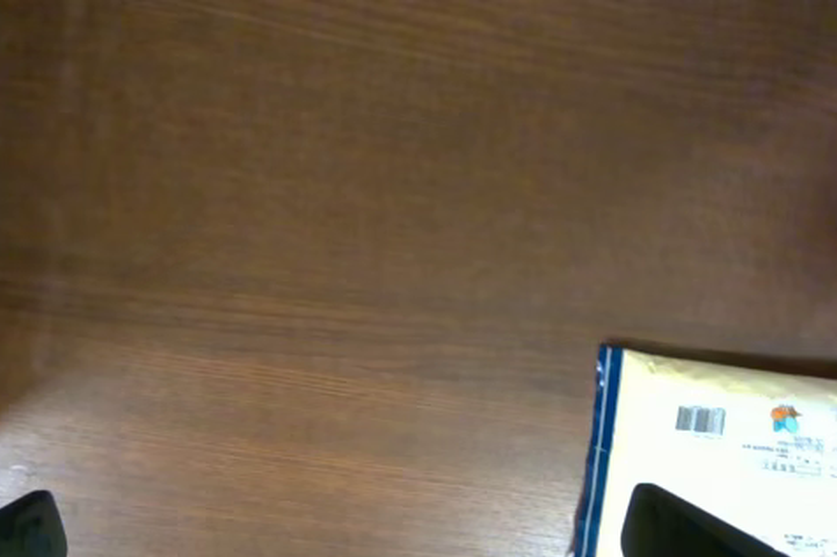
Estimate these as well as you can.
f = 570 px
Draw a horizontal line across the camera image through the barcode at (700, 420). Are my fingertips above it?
no
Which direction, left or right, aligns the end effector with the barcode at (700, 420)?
right
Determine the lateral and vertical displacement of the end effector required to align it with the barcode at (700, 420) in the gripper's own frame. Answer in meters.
0.194 meters to the right and 0.116 meters down
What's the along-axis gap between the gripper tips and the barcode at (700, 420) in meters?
approx. 0.185 meters
